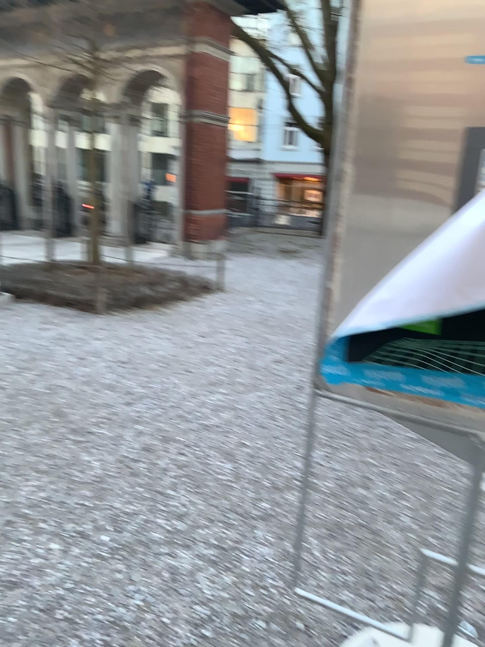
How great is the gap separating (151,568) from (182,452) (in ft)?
3.28

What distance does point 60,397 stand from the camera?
3869 millimetres

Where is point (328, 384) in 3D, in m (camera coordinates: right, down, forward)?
(0.25, 0.20, 1.55)

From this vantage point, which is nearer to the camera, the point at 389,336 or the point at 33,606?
the point at 389,336

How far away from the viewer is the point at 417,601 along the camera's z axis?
6.64ft

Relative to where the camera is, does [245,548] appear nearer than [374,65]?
No

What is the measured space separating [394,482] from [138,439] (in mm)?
1498

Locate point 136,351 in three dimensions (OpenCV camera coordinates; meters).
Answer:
(-0.97, 0.32, 4.97)

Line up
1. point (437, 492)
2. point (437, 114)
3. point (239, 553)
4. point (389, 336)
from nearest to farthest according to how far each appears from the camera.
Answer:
point (437, 114), point (389, 336), point (239, 553), point (437, 492)

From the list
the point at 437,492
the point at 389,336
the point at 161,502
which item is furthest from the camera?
the point at 437,492

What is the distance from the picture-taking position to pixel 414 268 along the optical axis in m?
1.25

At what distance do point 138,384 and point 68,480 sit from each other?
1428 mm

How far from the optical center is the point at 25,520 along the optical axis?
2.45 metres

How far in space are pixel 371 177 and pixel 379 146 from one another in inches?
3.0

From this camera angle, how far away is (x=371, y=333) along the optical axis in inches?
56.7

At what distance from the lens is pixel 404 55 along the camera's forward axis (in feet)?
4.21

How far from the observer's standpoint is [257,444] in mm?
3293

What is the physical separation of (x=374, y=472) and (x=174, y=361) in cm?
223

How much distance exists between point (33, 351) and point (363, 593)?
3.75 metres

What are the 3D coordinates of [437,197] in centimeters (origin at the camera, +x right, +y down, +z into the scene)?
(48, -29, 132)

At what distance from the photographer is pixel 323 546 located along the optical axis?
237 centimetres

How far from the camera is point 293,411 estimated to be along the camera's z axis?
382 centimetres
